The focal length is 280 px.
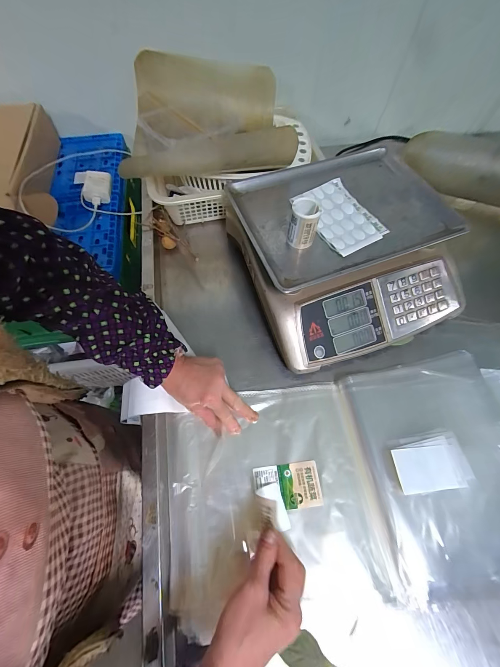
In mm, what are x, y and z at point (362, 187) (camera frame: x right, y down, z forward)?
(206, -267, 514)

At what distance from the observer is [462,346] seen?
49.5 centimetres

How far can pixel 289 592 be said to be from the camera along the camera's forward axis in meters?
0.282

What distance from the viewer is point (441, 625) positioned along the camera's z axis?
336 millimetres

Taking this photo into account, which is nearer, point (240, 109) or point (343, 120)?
point (240, 109)

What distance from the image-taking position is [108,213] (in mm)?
534

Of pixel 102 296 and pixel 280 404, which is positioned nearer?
pixel 102 296

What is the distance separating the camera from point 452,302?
485 mm

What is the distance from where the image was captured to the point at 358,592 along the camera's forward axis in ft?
1.117

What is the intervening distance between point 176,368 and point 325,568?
0.314m

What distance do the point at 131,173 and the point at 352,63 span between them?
0.532 metres

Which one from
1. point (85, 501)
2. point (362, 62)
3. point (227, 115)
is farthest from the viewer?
point (362, 62)

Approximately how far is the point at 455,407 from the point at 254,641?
0.399 metres

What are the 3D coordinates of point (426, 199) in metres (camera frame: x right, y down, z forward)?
(0.322, -0.243, 0.512)

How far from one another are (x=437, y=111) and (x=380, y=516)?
986 mm

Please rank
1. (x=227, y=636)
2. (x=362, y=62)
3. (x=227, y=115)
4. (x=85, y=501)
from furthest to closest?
(x=362, y=62) → (x=227, y=115) → (x=85, y=501) → (x=227, y=636)

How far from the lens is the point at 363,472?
1.294ft

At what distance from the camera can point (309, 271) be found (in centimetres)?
42.4

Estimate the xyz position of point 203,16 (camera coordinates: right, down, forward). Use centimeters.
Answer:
(-6.7, -45.8, 40.6)

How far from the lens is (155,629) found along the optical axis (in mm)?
302

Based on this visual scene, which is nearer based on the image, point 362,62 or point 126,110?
point 362,62

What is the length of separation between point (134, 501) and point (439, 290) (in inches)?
23.98

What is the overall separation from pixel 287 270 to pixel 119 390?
0.768 metres
